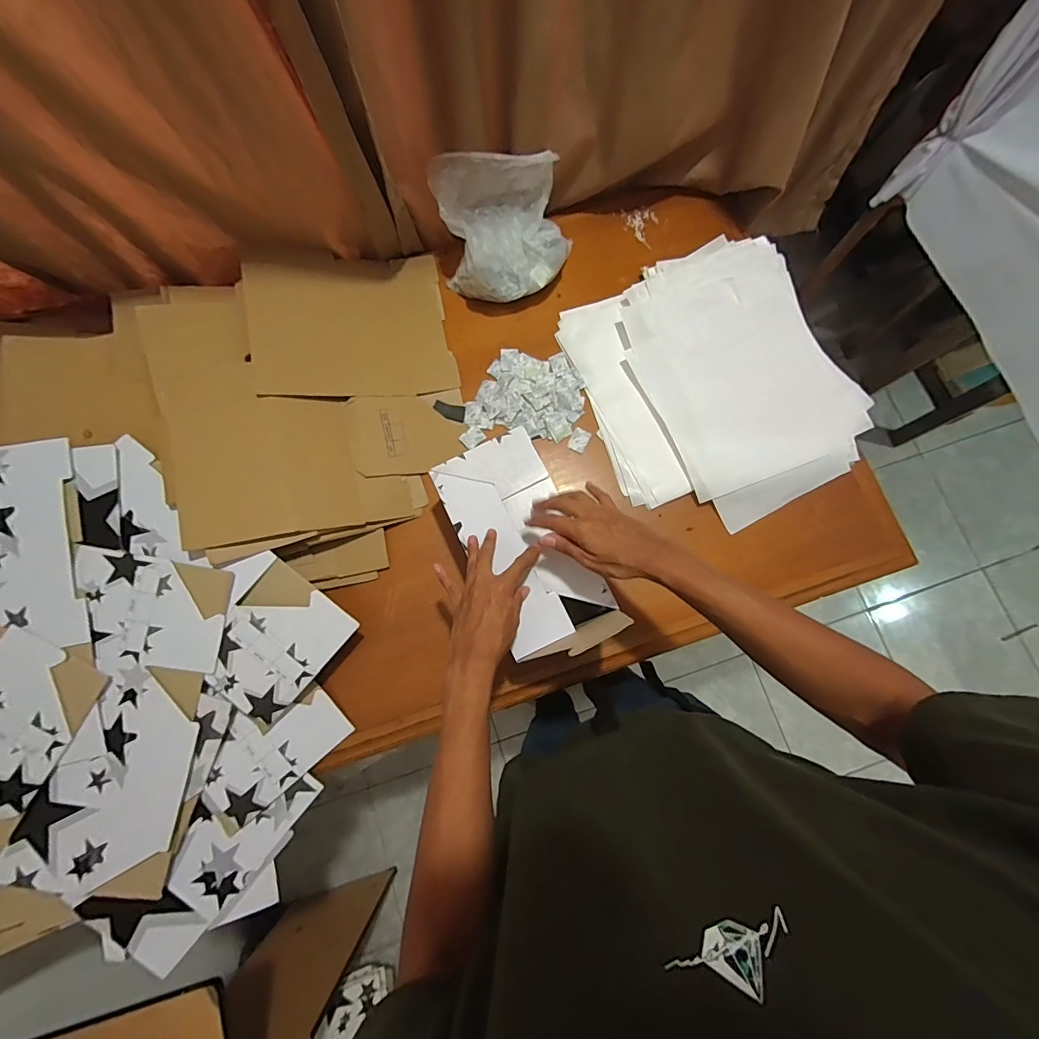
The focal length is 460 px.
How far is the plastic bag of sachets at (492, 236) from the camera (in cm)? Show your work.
Opposite edges: (498, 153), (498, 303)
Actual size ≈ 23.9 cm
Size in the image = 303 - 153 = 150 px
Distance = focal length × actual size / size in the image = 460 × 23.9 / 150 = 73.3 cm
